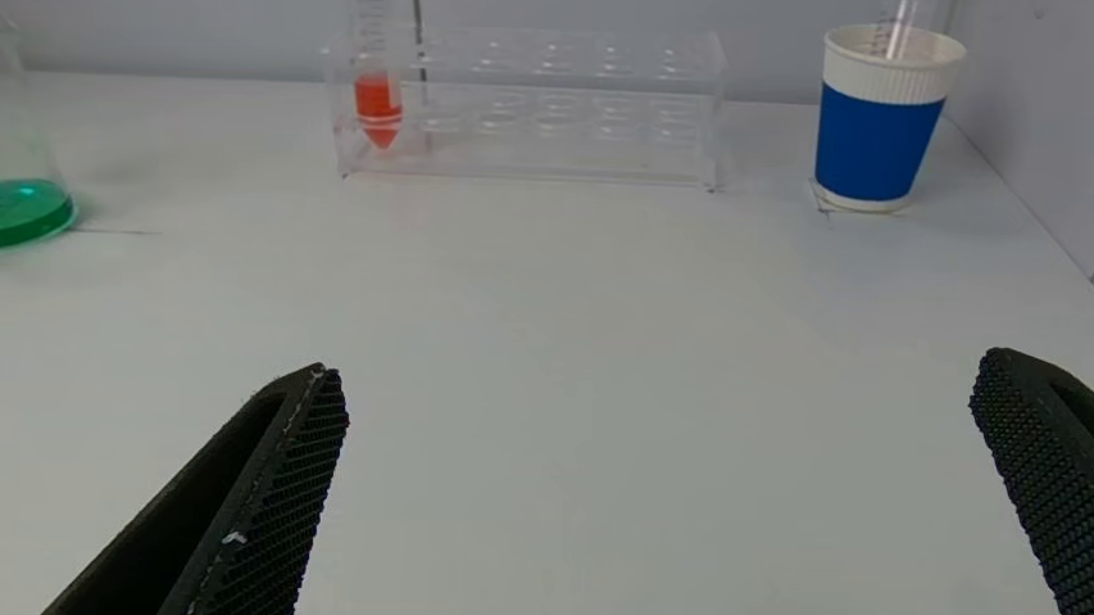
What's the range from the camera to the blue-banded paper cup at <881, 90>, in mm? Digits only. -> 452
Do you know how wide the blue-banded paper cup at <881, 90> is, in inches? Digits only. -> 2.5
